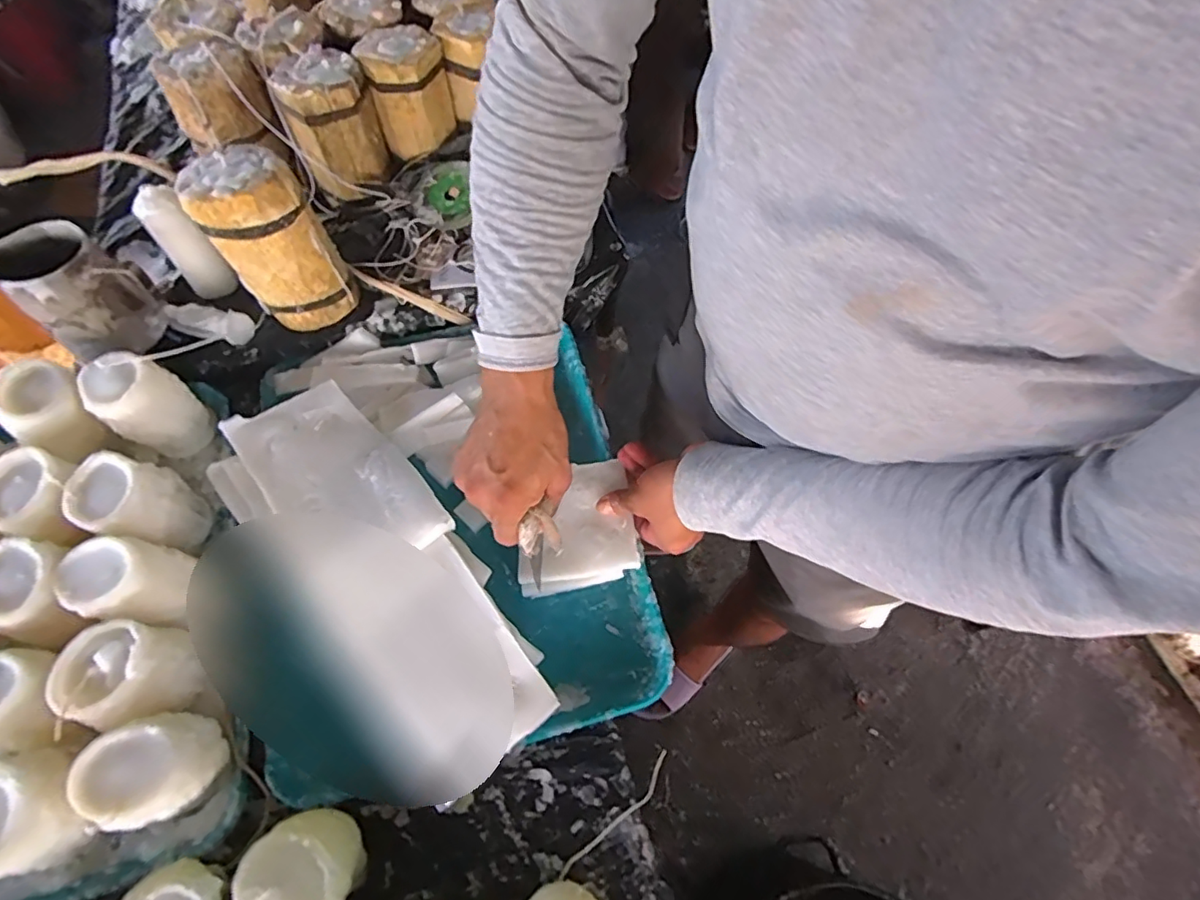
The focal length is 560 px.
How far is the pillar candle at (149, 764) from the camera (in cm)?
40.5
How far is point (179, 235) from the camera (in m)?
0.565
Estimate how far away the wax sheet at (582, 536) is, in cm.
53.7
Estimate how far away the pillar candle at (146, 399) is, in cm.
54.4
